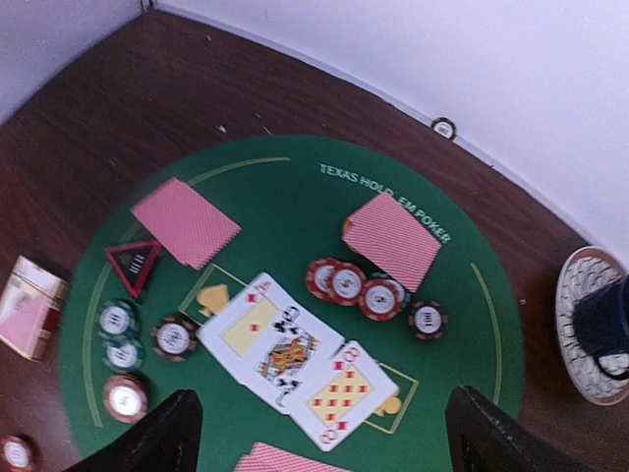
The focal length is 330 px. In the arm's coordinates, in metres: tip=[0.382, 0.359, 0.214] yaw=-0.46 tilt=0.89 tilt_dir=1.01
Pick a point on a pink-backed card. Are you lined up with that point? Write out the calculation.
Pink-backed card: pixel (182, 220)
Spot straight below the gripper: (298, 398)
Gap right in the image ≈ -0.118 m
Gap up in the image ≈ 0.162 m
Image right, in the arm's axes = (cos(yaw), sin(yaw)) = (cos(-0.46), sin(-0.46)) = (0.896, -0.444)
Image up, in the arm's axes = (-sin(yaw), cos(yaw)) = (0.444, 0.896)
Move = gap right × image right + gap up × image up = -0.118 × (0.896, -0.444) + 0.162 × (0.444, 0.896) = (-0.034, 0.198) m
New position = tip + move = (0.382, 0.359) + (-0.034, 0.198) = (0.348, 0.557) m
Length of the move = √((-0.034)² + 0.198²) = 0.201 m
Lined up (within 0.02 m)? 0.201 ≥ 0.02, so no
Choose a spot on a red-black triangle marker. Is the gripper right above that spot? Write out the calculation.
Red-black triangle marker: pixel (132, 261)
Spot straight below the gripper: (298, 398)
Gap right in the image ≈ -0.163 m
Gap up in the image ≈ 0.116 m
Image right, in the arm's axes = (cos(yaw), sin(yaw)) = (cos(-0.46), sin(-0.46)) = (0.896, -0.444)
Image up, in the arm's axes = (-sin(yaw), cos(yaw)) = (0.444, 0.896)
Move = gap right × image right + gap up × image up = -0.163 × (0.896, -0.444) + 0.116 × (0.444, 0.896) = (-0.095, 0.176) m
New position = tip + move = (0.382, 0.359) + (-0.095, 0.176) = (0.287, 0.535) m
Length of the move = √((-0.095)² + 0.176²) = 0.200 m
Lined up (within 0.02 m)? 0.200 ≥ 0.02, so no
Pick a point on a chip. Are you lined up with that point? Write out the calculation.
Chip: pixel (427, 319)
Spot straight below the gripper: (298, 398)
Gap right in the image ≈ 0.121 m
Gap up in the image ≈ 0.070 m
Image right, in the arm's axes = (cos(yaw), sin(yaw)) = (cos(-0.46), sin(-0.46)) = (0.896, -0.444)
Image up, in the arm's axes = (-sin(yaw), cos(yaw)) = (0.444, 0.896)
Move = gap right × image right + gap up × image up = 0.121 × (0.896, -0.444) + 0.070 × (0.444, 0.896) = (0.139, 0.009) m
New position = tip + move = (0.382, 0.359) + (0.139, 0.009) = (0.521, 0.368) m
Length of the move = √(0.139² + 0.009²) = 0.139 m
Lined up (within 0.02 m)? 0.139 ≥ 0.02, so no
